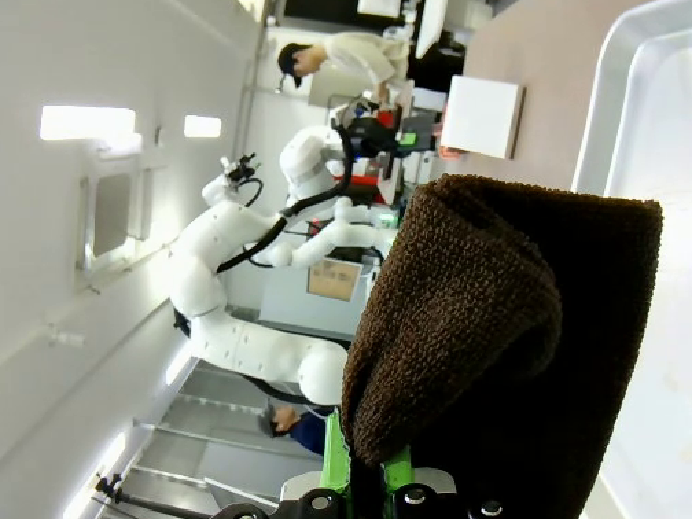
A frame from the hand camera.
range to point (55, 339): 245 cm.
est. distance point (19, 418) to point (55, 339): 50 cm.
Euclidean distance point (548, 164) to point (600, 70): 18 cm.
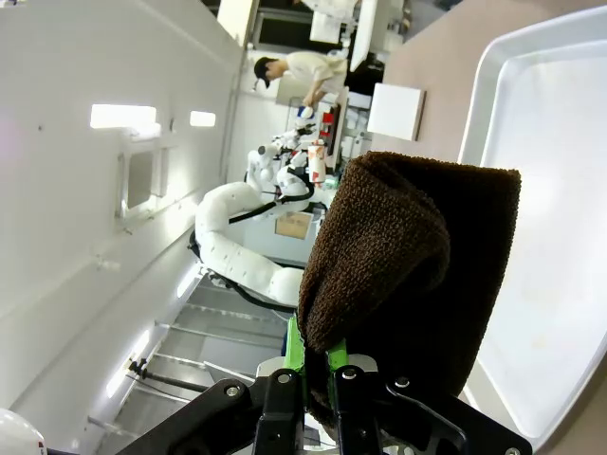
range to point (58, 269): 192 cm.
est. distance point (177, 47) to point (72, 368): 319 cm.
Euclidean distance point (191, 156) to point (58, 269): 258 cm.
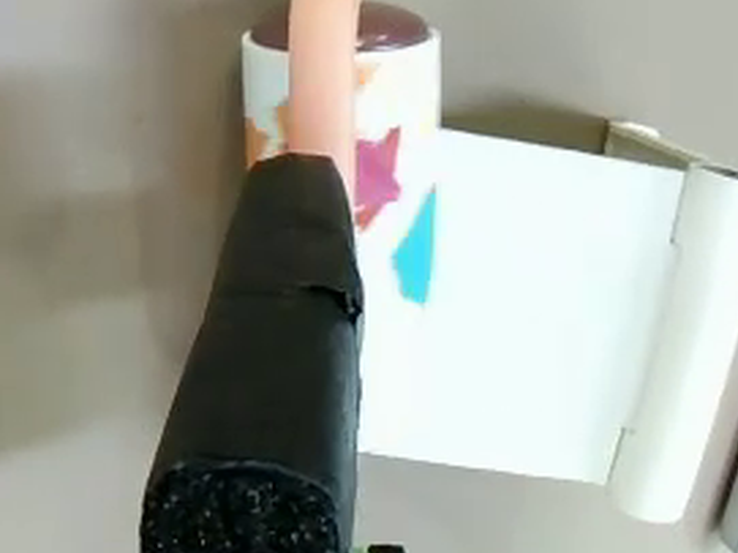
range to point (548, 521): 45 cm.
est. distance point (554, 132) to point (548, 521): 19 cm.
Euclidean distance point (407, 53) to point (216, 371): 13 cm.
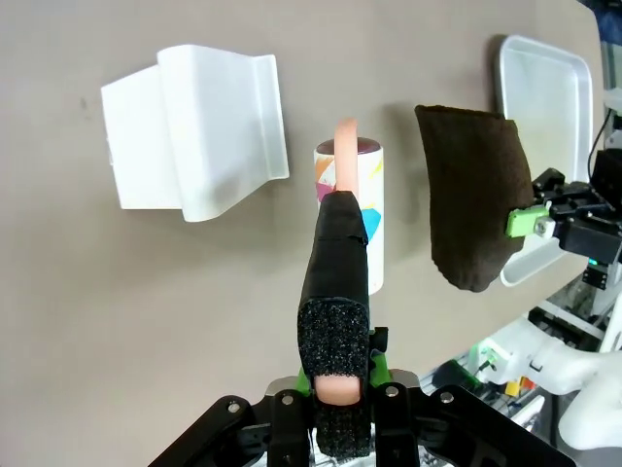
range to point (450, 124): 27 cm.
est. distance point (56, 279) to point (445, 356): 53 cm.
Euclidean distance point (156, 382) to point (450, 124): 38 cm.
